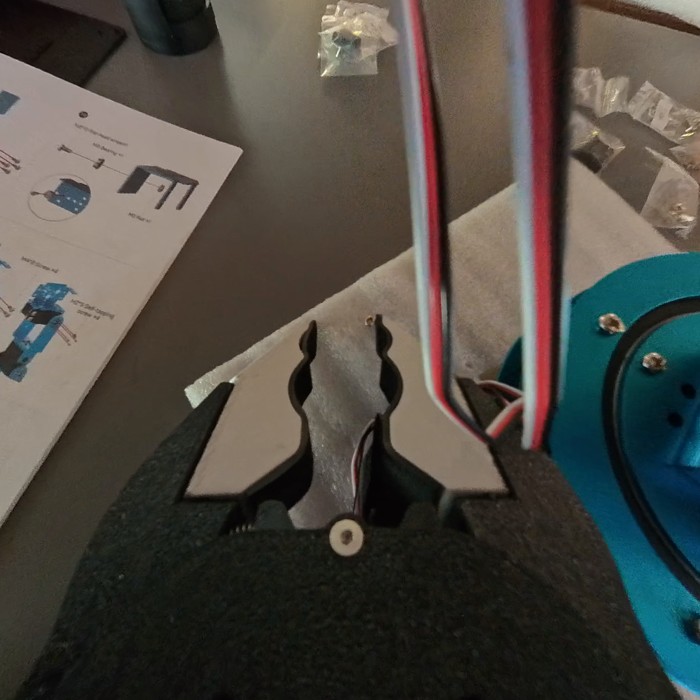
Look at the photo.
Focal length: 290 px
* **the spot at <639, 580> z-depth:** 6.6cm
* **distance from the spot at <73, 309> to the spot at <304, 391>:** 14.3cm
* **the spot at <328, 124> depth value:** 20.0cm
